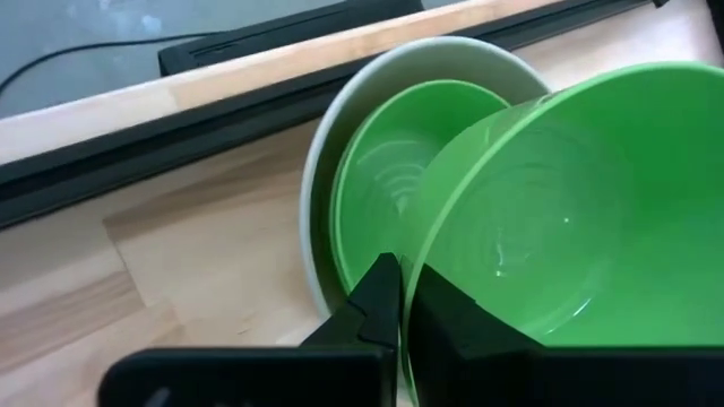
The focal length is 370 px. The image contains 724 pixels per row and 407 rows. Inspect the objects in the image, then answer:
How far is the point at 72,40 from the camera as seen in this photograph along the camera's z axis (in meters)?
0.853

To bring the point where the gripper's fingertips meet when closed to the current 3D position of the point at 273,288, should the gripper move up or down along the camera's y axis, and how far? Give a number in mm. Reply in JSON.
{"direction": "down", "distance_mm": 23}

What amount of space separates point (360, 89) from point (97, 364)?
0.526 feet

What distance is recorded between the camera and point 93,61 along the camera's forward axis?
86.5 centimetres

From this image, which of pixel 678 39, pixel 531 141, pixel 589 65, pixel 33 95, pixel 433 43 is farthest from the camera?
pixel 33 95

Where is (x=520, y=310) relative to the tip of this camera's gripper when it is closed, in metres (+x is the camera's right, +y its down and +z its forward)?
(0.052, 0.022, 0.036)

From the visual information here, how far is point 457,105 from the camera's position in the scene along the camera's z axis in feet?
0.556

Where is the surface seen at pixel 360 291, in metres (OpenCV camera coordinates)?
(-0.001, 0.018, 0.080)

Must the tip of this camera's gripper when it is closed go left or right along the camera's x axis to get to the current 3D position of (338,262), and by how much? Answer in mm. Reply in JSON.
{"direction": "left", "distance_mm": 20}

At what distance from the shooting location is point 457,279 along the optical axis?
133mm

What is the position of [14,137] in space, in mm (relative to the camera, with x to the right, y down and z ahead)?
(-139, -28, 144)

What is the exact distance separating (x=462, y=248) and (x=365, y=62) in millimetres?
121

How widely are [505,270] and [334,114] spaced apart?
8.7 centimetres

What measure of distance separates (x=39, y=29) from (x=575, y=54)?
109.8cm

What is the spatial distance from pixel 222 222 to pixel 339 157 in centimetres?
7.9

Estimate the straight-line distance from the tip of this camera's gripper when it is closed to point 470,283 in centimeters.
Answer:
4.0

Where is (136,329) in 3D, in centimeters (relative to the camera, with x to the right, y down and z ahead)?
(-10.3, 5.5, 16.3)

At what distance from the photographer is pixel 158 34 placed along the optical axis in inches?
36.39

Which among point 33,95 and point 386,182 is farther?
point 33,95

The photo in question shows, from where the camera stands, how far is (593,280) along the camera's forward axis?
14.8 centimetres

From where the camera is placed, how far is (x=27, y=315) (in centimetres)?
14.8

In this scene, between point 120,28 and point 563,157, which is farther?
point 120,28

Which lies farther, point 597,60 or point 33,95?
point 33,95

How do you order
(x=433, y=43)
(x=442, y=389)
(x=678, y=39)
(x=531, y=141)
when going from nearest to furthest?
1. (x=442, y=389)
2. (x=531, y=141)
3. (x=433, y=43)
4. (x=678, y=39)

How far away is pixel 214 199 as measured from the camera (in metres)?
0.179

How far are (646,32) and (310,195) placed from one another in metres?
0.381

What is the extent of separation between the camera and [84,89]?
2.800 feet
